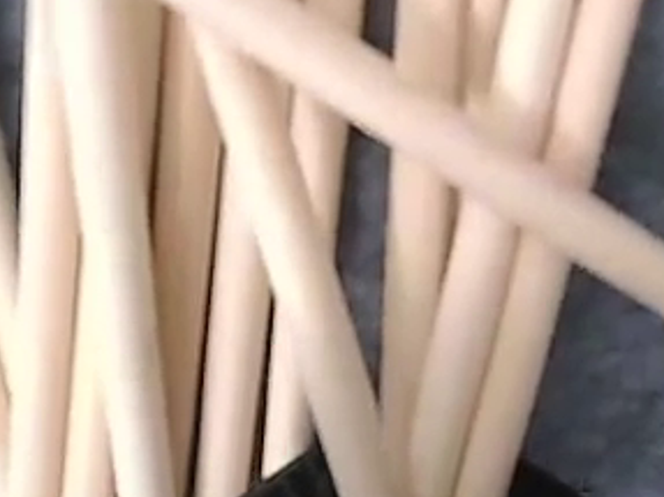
- What distance is there between the surface at (107,176) and the surface at (378,373)?
- 3.5 centimetres
- distance camera the surface at (567,306)
- 10.9 centimetres
- please estimate depth for the surface at (621,387)
- 11.1 centimetres
- Estimate the real-world distance between the surface at (662,260) and the surface at (186,405).
- 5.3 centimetres
- Camera-to-surface at (417,56) range?
- 9.4 centimetres
- Given 20 centimetres, is the surface at (378,373) nearer the camera than that? Return a boolean.
- true
